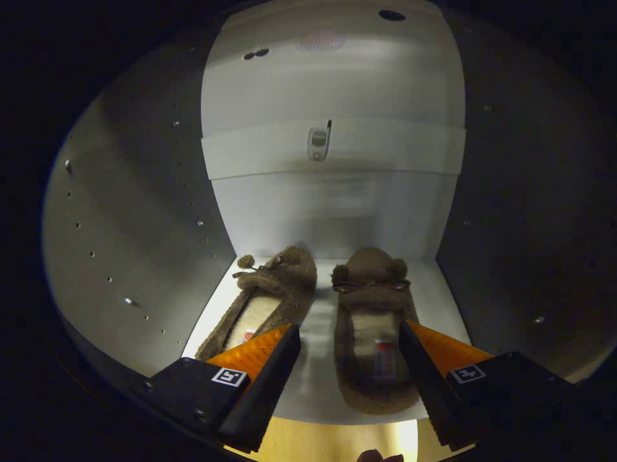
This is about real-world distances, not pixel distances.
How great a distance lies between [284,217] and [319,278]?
0.111m

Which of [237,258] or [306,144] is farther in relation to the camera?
[237,258]

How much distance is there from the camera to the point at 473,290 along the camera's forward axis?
0.172 metres

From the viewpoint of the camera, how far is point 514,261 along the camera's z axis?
111 millimetres

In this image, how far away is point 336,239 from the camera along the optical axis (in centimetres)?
31.0

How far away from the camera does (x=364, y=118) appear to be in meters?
0.205

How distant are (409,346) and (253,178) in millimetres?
278

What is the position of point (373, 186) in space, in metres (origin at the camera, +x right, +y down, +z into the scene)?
(0.079, -0.066, 0.251)

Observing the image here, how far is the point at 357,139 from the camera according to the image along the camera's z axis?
0.222 meters

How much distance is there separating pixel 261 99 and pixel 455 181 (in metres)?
0.280

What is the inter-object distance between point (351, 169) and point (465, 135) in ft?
0.511

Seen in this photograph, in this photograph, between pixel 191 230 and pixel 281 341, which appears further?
pixel 191 230

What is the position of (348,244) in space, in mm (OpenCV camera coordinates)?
(60, 23, 311)

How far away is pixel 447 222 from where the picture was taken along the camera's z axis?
0.831ft

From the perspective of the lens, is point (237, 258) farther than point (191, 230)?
Yes

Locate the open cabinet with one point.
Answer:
[127, 212]

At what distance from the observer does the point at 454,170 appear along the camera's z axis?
20.9cm

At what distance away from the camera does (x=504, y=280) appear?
12.2 centimetres
